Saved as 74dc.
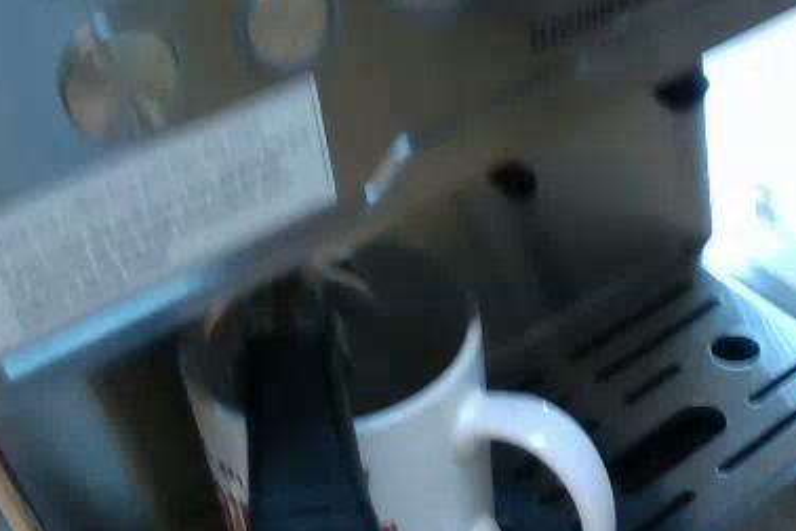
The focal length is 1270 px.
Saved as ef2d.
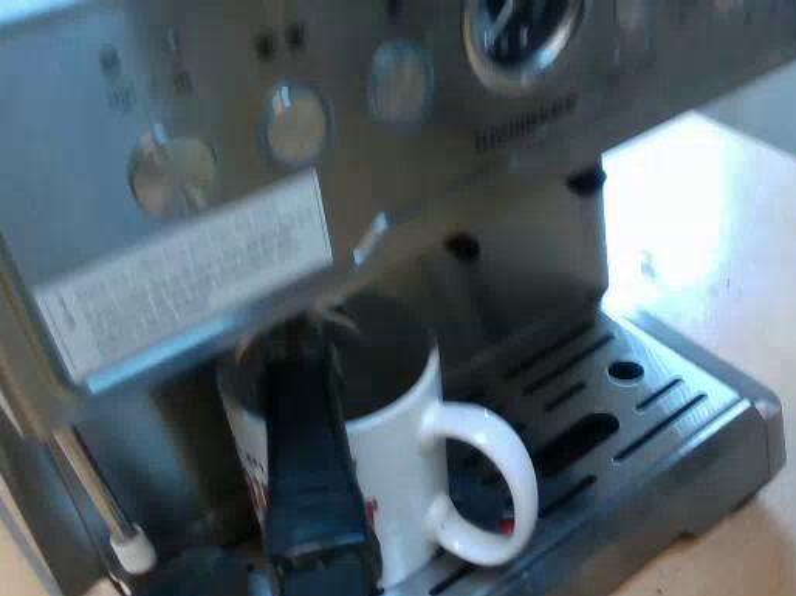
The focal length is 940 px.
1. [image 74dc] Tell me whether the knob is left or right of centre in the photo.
left
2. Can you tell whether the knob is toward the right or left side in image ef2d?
left
